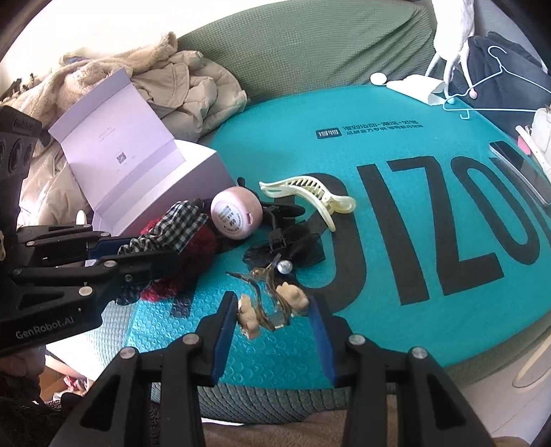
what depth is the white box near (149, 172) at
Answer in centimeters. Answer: 38.1 cm
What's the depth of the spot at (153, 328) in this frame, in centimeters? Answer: 17.1 cm
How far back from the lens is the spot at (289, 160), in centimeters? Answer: 29.8 cm
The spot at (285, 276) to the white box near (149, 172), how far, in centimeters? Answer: 36.7 cm
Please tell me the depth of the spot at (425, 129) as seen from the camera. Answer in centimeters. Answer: 27.1 cm
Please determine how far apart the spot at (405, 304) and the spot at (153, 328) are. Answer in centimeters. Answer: 22.4 cm
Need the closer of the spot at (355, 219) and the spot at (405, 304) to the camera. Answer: The spot at (405, 304)
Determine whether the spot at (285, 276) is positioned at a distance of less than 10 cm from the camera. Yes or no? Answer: No
